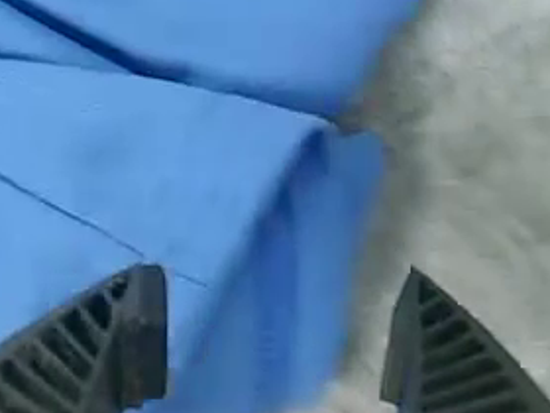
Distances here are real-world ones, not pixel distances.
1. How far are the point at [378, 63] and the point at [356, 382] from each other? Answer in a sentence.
The actual distance between the point at [378, 63] and the point at [356, 382] is close to 0.072 m.
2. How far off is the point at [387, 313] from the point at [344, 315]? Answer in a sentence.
Taking depth into account, the point at [344, 315] and the point at [387, 313] are 0.010 m apart.
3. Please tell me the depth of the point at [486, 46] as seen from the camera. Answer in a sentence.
The point at [486, 46] sits 0.195 m from the camera.
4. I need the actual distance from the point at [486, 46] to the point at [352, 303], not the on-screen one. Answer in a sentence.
The point at [352, 303] lies at a distance from the point at [486, 46] of about 0.064 m.
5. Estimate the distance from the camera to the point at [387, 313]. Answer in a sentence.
The point at [387, 313] has a depth from the camera of 0.203 m.
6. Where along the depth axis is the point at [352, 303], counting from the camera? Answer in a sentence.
The range from the camera to the point at [352, 303] is 0.204 m.
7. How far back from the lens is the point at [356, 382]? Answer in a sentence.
Along the camera's viewing axis, the point at [356, 382] is 0.206 m out.
